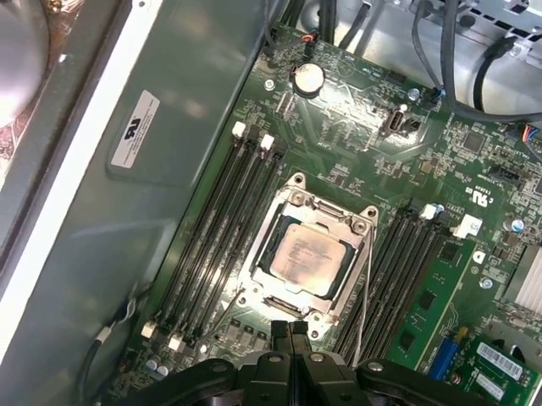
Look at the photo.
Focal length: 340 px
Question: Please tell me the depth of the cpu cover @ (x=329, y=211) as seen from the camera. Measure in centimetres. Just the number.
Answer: 22.9

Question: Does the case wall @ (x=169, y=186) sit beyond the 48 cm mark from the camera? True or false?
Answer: False.

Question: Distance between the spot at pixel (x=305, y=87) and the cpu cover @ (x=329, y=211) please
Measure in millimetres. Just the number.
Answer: 87

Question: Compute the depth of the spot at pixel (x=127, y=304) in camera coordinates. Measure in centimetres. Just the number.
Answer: 21.8

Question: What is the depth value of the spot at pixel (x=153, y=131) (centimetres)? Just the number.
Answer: 14.3

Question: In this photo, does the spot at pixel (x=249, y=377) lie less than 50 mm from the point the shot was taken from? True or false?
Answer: False.

